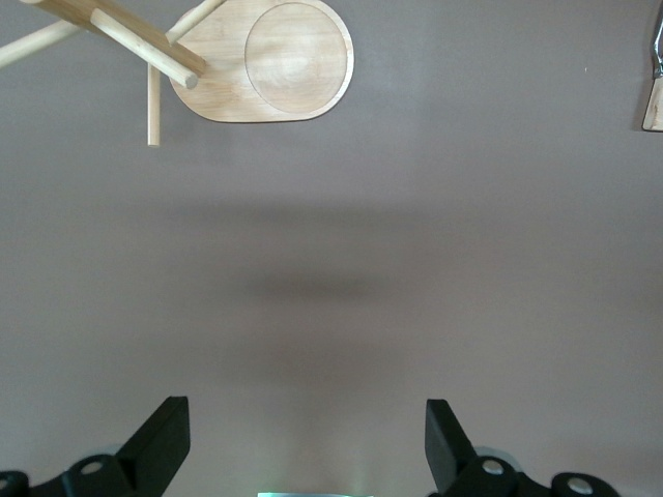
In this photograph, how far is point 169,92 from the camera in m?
0.477

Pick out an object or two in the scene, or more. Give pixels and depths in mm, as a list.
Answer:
- rack [269,52]: 463 mm

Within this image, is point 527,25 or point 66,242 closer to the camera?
point 527,25

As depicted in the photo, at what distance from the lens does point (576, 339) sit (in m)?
0.596

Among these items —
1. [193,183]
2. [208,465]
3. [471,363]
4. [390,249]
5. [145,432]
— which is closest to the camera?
[145,432]

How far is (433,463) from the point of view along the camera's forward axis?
0.137 meters

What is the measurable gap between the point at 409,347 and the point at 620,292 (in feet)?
1.030

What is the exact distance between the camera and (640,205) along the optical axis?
1.765 ft

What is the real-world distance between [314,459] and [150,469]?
0.590 metres

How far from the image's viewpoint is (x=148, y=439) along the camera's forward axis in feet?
0.389

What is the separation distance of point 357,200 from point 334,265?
94 mm

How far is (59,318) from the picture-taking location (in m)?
0.556

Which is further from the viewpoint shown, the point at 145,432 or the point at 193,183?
the point at 193,183

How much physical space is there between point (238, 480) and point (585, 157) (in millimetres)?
706

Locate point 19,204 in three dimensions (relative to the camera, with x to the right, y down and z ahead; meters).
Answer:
(-0.404, -0.062, 0.509)

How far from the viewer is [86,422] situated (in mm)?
609

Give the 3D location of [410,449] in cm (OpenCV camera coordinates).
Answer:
(12.3, 31.9, 64.6)

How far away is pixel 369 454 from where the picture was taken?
2.117 feet
